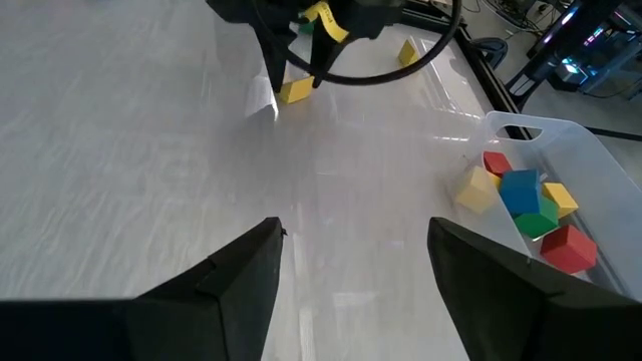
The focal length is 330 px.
How much more must the gripper move forward for its fingers to be level with the yellow block at (554, 190) (mm)?
Answer:
219 mm
Is the yellow block at (554, 190) positioned to the left or right of the gripper in this frame?
Answer:
right
Would a 410 mm advance of the TCP along its approach vector fall short of the large yellow cube at (475, 197)?
Answer:
no
Should the hand be moved left or right to match up with the large yellow cube at (475, 197)?
Answer:
right
